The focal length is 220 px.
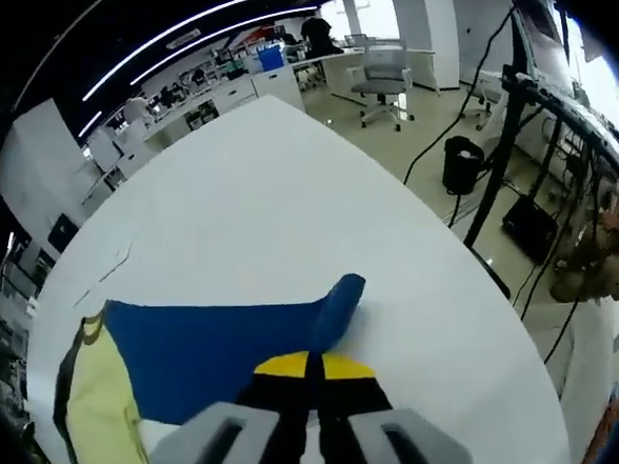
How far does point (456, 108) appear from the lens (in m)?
1.971

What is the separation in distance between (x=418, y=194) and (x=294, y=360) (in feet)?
4.395

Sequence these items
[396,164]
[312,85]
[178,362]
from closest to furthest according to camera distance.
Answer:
[178,362] < [396,164] < [312,85]

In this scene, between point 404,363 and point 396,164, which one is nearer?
point 404,363

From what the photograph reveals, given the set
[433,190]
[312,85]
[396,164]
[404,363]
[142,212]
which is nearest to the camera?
[404,363]

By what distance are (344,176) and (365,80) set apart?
7.270 feet

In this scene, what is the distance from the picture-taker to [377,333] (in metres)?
0.152

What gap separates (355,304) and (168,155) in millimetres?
814

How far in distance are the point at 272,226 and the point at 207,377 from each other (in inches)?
6.92

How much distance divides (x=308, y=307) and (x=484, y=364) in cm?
15.6

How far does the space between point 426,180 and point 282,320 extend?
1416mm

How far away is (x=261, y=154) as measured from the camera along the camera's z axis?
1.285ft

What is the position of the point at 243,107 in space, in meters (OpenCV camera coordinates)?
(-0.247, -0.476, 0.720)

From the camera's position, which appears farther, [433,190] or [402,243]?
[433,190]

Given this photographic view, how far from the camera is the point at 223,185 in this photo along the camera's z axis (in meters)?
0.355

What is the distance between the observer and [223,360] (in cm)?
15.3

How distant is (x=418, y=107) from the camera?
6.808ft

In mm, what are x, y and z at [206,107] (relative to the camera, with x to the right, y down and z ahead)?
(-2051, -2552, 3617)

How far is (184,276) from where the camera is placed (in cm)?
24.4

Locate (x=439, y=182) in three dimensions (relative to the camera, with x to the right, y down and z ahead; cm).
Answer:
(83.6, -33.6, 123.4)

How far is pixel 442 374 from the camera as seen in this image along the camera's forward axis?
116 mm

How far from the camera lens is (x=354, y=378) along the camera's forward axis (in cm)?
7.6

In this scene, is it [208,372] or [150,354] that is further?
[150,354]
